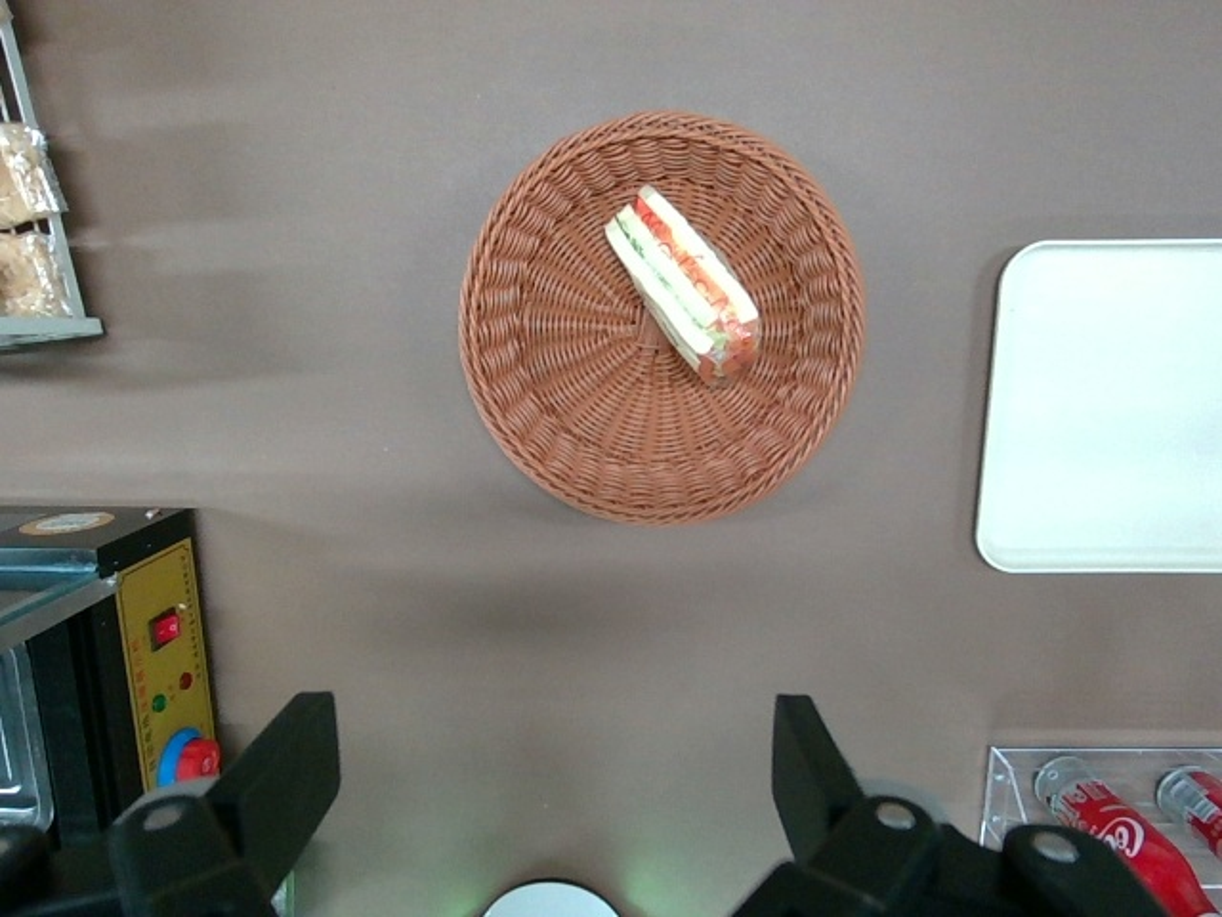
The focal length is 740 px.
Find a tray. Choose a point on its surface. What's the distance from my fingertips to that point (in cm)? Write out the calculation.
Where the fingertips would meet: at (561, 705), depth ≈ 16.3 cm
Tray: at (1100, 472), depth ≈ 59.9 cm
Forward = object depth − fingertip depth = 59.9 − 16.3 = 43.6 cm
Right of the fingertips ≈ 40.7 cm
Down from the fingertips ≈ -4.9 cm
Total distance = √(forward² + right² + down²) = √(43.6² + 40.7² + (-4.9)²) = 59.8 cm
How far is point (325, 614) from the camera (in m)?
0.648
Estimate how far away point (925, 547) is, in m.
0.619
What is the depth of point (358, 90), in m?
0.561
